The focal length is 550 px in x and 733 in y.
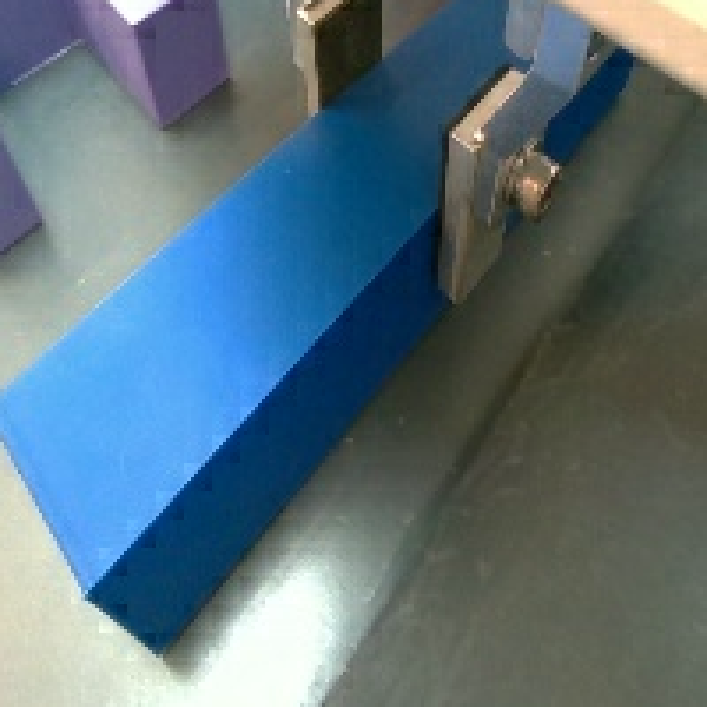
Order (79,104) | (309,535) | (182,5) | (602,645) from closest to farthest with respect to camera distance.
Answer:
(602,645), (309,535), (182,5), (79,104)

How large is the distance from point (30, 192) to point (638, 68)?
0.217m

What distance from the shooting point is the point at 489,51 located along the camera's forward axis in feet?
0.453

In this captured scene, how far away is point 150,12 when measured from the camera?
16.4 cm

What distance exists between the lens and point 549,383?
0.132 m

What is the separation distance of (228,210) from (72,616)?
77mm

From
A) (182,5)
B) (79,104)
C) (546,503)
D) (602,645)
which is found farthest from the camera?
(79,104)

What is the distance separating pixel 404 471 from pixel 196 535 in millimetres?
55

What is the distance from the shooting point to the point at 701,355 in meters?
0.109

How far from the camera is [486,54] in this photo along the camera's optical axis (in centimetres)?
13.8

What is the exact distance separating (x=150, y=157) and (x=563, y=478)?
0.148 meters

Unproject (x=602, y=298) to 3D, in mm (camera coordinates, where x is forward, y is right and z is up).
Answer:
(142, 65, 11)

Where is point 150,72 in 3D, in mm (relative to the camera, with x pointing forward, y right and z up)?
(173, -64, 67)

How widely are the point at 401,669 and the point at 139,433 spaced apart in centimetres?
5.8

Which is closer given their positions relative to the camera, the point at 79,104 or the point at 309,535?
the point at 309,535

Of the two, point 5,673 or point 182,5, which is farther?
point 182,5

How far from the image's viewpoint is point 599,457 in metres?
0.108

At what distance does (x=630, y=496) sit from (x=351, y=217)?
0.223ft

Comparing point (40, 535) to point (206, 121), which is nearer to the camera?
point (40, 535)

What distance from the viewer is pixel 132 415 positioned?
0.100 meters

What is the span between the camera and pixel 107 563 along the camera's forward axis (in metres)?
0.089

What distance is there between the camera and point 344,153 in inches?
4.98

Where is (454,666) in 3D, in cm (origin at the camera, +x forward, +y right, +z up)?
(9.8, 1.8, -4.1)
